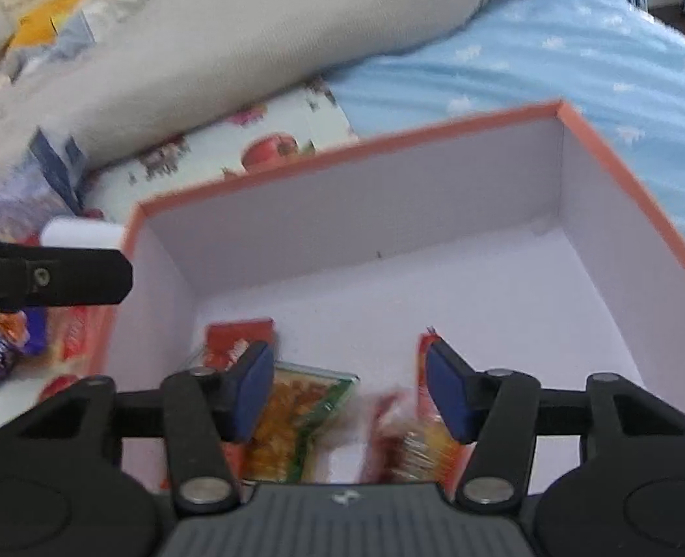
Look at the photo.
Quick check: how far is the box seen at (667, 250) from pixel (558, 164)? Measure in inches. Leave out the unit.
5.6
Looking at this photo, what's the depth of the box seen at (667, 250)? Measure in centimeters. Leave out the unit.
21.7
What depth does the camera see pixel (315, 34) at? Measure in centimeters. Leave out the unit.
58.8
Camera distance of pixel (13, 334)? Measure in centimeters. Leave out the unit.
41.1
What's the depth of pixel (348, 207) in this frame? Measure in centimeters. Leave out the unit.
36.1
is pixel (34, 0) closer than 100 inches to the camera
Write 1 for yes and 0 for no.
1
